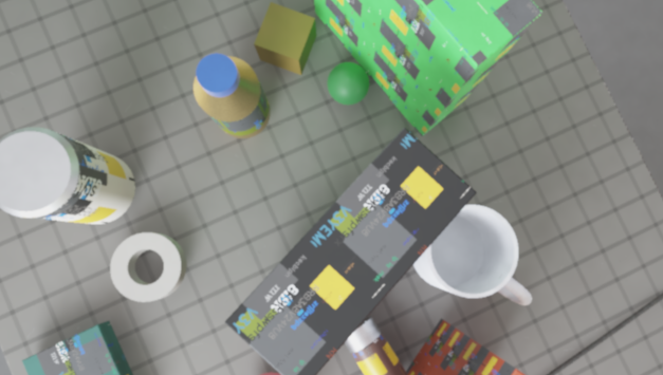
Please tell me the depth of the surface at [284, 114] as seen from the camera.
Looks like 21.2 inches.
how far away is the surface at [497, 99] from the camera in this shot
21.2 inches or so.
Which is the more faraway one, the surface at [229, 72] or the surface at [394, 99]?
The surface at [394, 99] is further.
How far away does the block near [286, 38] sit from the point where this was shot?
It's 19.8 inches away.
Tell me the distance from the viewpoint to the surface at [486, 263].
It's about 19.7 inches away.
